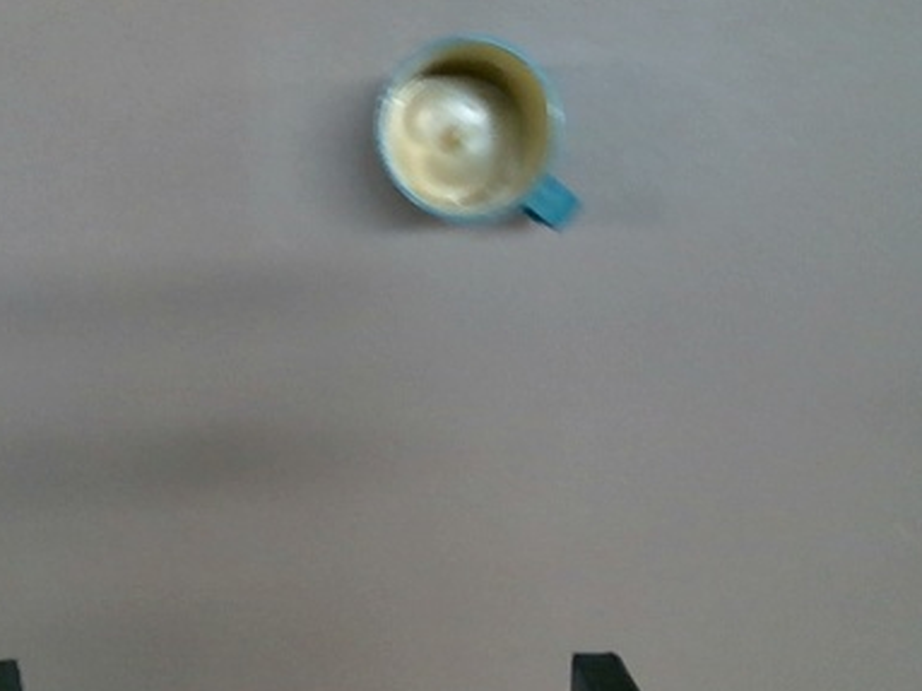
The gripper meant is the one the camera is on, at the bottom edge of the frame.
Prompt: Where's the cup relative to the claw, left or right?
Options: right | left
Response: right

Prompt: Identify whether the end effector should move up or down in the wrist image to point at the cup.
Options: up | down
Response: up

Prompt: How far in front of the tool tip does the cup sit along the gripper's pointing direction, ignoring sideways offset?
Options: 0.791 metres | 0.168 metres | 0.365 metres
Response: 0.365 metres

